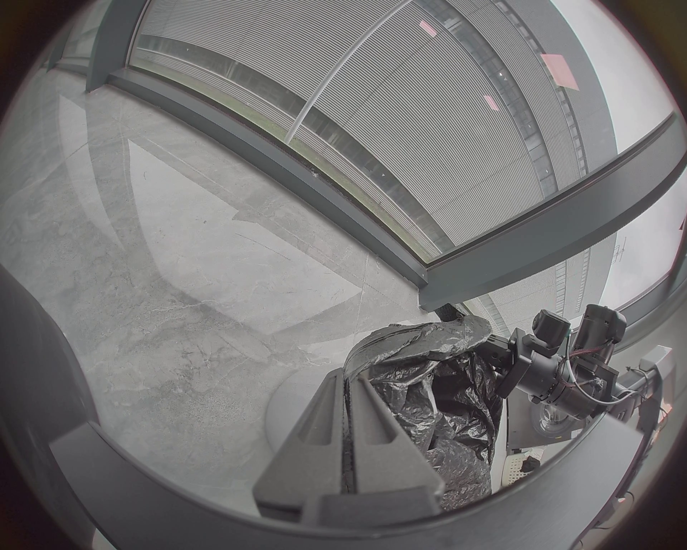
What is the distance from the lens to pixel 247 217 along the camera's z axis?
12.94 inches

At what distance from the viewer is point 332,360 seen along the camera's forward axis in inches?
13.54

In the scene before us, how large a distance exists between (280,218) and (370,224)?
0.838 ft

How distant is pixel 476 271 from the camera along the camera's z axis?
473 millimetres

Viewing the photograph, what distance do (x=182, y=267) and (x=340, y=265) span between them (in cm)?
32.4

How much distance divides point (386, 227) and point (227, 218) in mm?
436

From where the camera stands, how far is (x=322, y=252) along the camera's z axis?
422 millimetres

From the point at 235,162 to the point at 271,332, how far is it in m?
0.381

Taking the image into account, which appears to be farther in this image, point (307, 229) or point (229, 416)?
point (307, 229)

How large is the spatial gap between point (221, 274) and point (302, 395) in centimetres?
24.1

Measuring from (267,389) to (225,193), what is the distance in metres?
0.367

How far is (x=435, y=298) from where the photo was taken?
56.8cm

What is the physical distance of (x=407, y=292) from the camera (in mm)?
600

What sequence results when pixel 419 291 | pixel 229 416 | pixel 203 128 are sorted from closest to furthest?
pixel 229 416, pixel 203 128, pixel 419 291

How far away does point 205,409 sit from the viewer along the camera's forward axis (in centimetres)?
18.1

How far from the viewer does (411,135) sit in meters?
0.460

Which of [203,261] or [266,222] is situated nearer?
[203,261]

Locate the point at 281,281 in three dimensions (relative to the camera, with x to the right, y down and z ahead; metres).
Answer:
(-0.118, 0.012, 0.333)

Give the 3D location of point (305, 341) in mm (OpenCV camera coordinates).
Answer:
(-72, 120, 322)

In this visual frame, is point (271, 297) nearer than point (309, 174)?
Yes

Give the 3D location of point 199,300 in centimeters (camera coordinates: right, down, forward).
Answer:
(-22.0, 3.8, 23.3)

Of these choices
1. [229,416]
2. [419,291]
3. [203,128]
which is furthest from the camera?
[419,291]

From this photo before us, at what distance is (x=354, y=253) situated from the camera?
0.492 m
